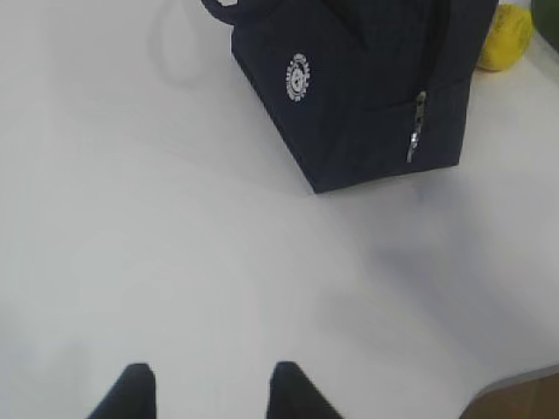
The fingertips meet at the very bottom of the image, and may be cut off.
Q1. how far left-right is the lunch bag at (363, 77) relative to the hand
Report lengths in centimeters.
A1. Right 10.1 centimeters.

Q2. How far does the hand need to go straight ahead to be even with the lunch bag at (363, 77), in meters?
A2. 0.297 meters.

